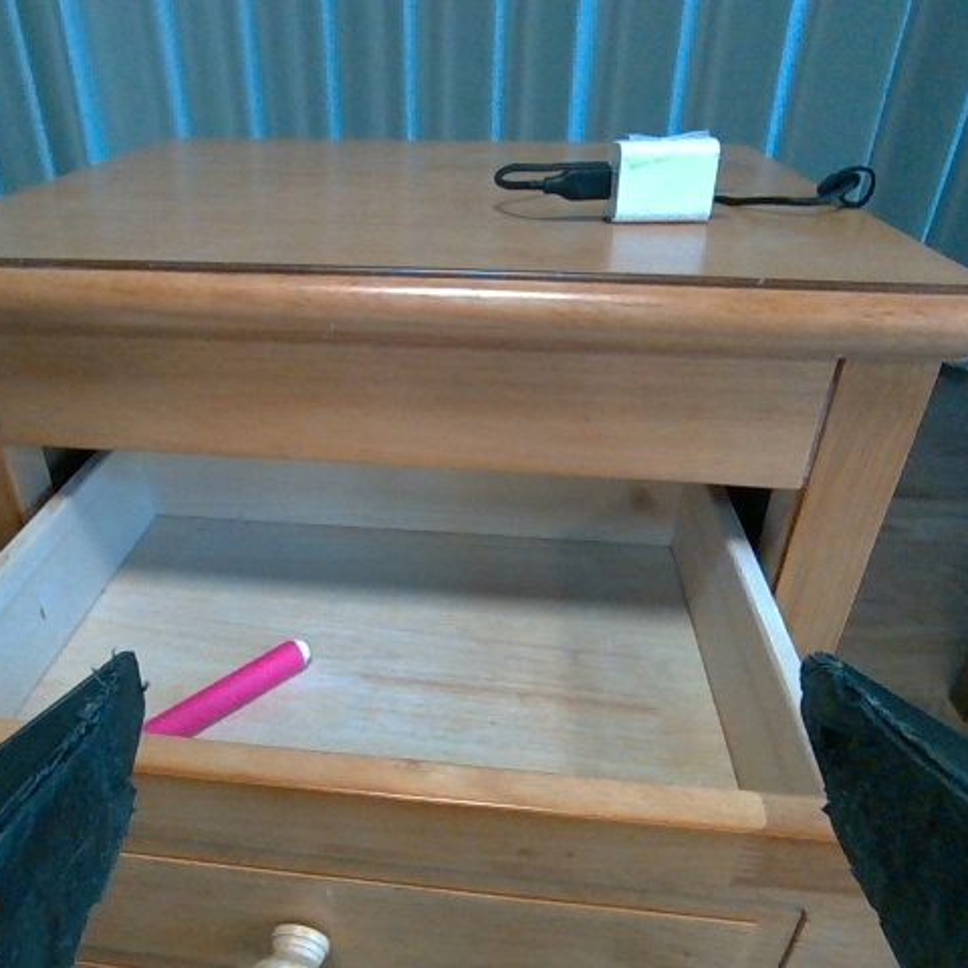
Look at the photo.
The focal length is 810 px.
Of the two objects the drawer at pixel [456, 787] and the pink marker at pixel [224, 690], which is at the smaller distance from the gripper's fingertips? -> drawer
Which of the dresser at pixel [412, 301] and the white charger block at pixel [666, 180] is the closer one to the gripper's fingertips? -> dresser
